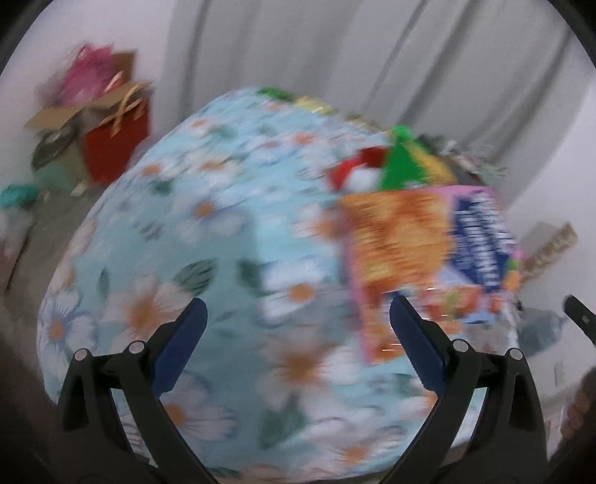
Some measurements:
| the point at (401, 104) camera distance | 923mm |
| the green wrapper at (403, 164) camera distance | 221mm |
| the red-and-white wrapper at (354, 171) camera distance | 232mm |
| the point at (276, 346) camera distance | 134mm |
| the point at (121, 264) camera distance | 126mm |
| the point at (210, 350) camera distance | 118mm |
